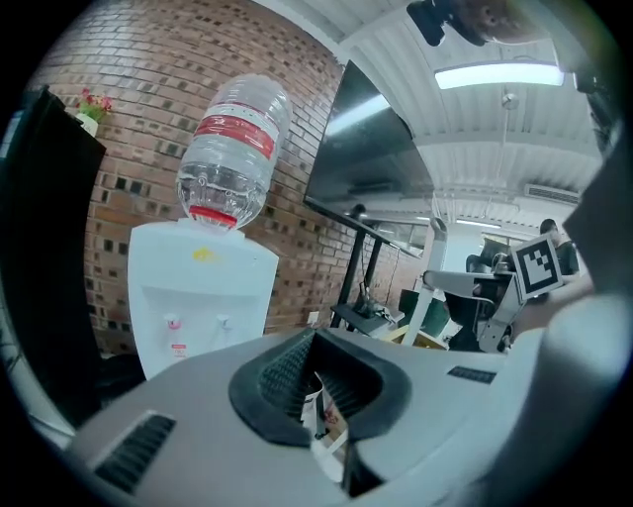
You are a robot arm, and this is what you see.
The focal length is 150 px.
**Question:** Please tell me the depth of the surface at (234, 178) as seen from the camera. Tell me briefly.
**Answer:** I'd say 0.29 m.

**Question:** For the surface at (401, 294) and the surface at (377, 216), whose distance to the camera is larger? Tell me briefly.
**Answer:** That's the surface at (401, 294).

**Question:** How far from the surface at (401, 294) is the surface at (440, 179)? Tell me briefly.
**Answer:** Estimated: 2.93 m.

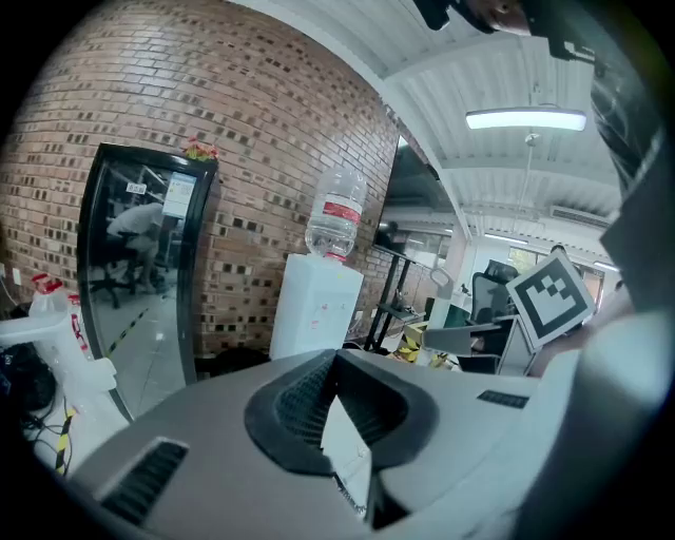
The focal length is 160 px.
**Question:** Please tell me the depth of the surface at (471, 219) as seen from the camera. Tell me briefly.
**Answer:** I'd say 3.90 m.

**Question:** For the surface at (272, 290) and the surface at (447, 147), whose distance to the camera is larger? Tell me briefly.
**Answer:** That's the surface at (447, 147).

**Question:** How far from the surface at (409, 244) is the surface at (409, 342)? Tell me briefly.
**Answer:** Estimated: 0.73 m.

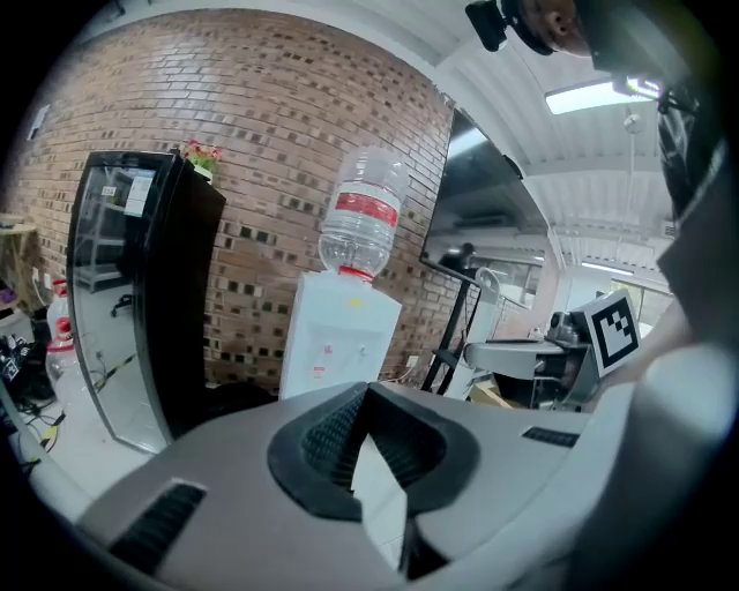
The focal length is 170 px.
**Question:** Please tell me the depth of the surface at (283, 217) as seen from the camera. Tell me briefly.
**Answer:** I'd say 0.71 m.

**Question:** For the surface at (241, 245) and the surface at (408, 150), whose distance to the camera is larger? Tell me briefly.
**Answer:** That's the surface at (408, 150).

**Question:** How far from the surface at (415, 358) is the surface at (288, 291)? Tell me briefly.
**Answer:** Estimated: 1.00 m.

